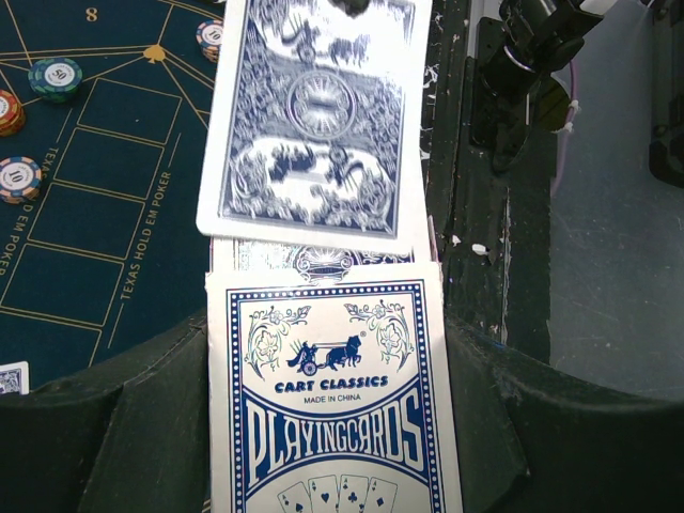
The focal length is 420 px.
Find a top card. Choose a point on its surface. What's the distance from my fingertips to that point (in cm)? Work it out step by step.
Where the fingertips would meet: at (328, 311), depth ≈ 14.9 cm
Top card: at (314, 130), depth ≈ 12.8 cm
Ahead = object depth - fingertip depth = 12.8 - 14.9 = -2.1 cm
Right of the fingertips ≈ -0.4 cm
Down from the fingertips ≈ -5.8 cm
Distance = sqrt(ahead^2 + right^2 + down^2) = sqrt((-2.1)^2 + (-0.4)^2 + (-5.8)^2) = 6.2 cm
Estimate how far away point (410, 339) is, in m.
0.11
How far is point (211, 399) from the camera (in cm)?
6.6
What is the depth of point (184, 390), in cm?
7.3
